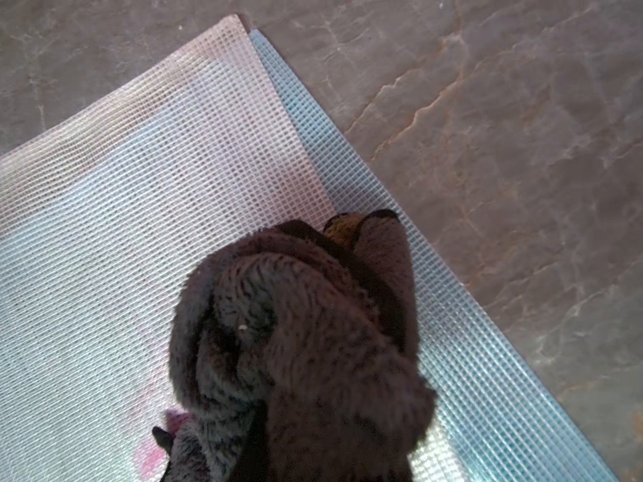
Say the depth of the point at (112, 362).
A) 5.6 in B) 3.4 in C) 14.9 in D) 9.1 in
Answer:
A)
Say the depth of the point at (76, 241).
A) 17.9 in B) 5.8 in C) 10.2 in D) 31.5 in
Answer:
B)
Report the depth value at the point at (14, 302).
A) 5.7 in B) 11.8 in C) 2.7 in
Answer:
A)
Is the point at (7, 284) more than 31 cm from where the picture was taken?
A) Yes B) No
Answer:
B)
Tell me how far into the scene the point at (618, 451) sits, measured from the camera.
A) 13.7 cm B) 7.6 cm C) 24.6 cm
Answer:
A)
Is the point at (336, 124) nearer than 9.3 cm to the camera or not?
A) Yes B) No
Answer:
B)
